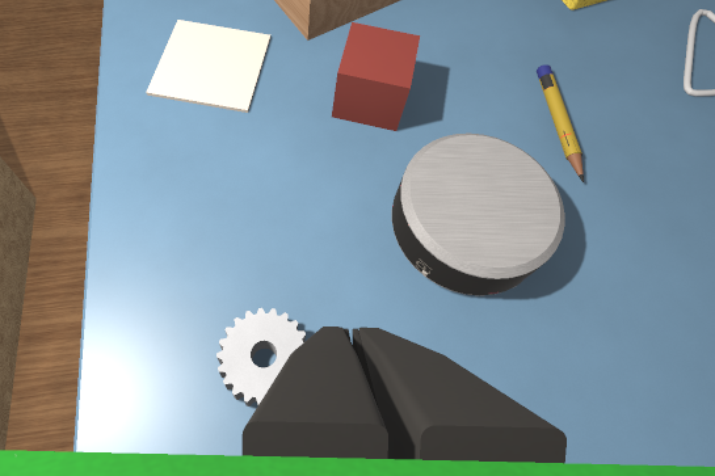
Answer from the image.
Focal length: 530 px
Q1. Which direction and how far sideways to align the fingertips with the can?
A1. Right: 3.1 in

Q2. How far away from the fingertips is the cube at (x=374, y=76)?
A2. 8.8 in

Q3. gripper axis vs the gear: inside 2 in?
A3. No

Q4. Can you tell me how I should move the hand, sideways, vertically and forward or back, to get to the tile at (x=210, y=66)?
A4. Left: 2.8 in, up: 3.2 in and forward: 10.4 in

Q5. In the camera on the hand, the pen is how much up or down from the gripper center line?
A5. Up: 1.8 in

